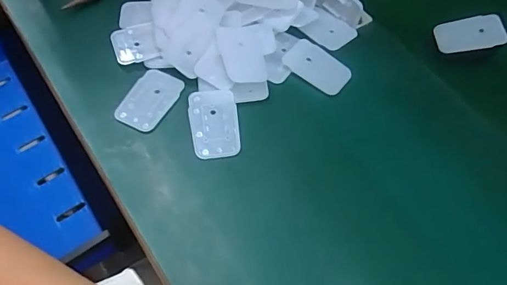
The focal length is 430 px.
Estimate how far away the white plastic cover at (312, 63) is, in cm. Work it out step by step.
Edge pixels: (290, 48), (343, 86)
Actual size: about 6.8 cm
Apparent size = sqrt((343 - 290)^2 + (86 - 48)^2) = 65 px
Distance from the camera = focal length * actual size / apparent size = 430 * 6.8 / 65 = 45.0 cm
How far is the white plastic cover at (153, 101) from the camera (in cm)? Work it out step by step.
Edge pixels: (169, 74), (129, 126)
Actual size: about 6.4 cm
Apparent size = sqrt((169 - 129)^2 + (126 - 74)^2) = 66 px
Distance from the camera = focal length * actual size / apparent size = 430 * 6.4 / 66 = 41.7 cm
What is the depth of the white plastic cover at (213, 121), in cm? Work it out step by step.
Edge pixels: (213, 90), (213, 158)
Actual size: about 6.5 cm
Apparent size = 158 - 90 = 68 px
Distance from the camera = focal length * actual size / apparent size = 430 * 6.5 / 68 = 41.1 cm
